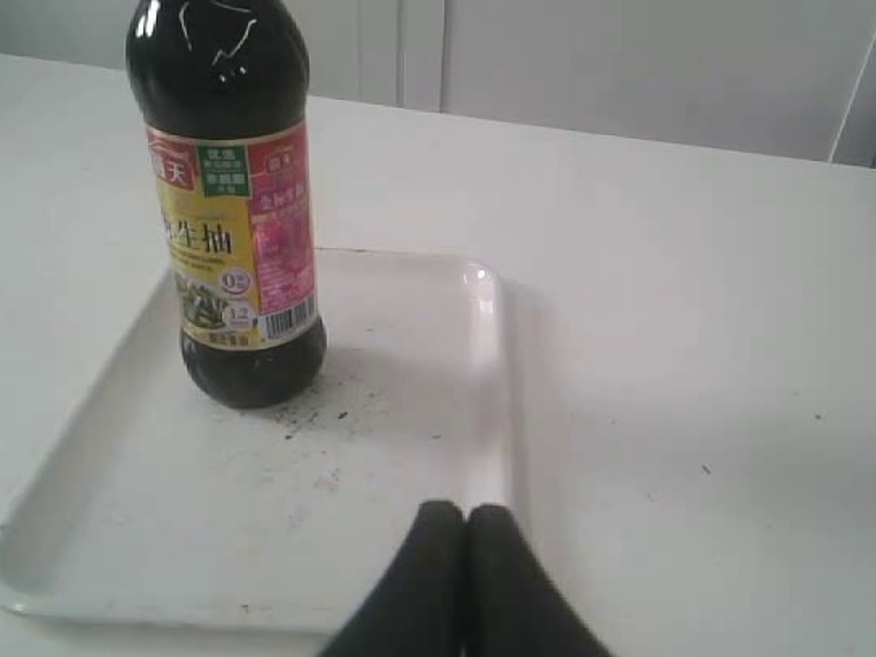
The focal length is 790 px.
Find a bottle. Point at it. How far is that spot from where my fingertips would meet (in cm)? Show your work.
Where the fingertips would meet: at (461, 561), depth ≈ 12.0 cm
Bottle: at (218, 68), depth ≈ 28.6 cm
Ahead = object depth - fingertip depth = 28.6 - 12.0 = 16.6 cm
Right of the fingertips ≈ -8.8 cm
Down from the fingertips ≈ -13.3 cm
Straight-line distance = √(ahead² + right² + down²) = √(16.6² + (-8.8)² + (-13.3)²) = 23.0 cm
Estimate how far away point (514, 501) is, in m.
0.337
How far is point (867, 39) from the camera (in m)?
0.944
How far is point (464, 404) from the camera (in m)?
0.387
